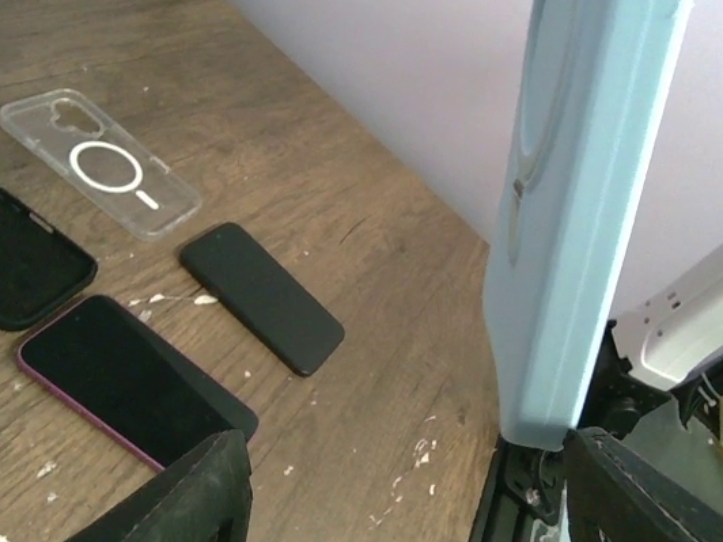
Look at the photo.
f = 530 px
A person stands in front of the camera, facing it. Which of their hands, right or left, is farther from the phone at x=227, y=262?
left

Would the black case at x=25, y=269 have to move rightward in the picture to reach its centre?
yes

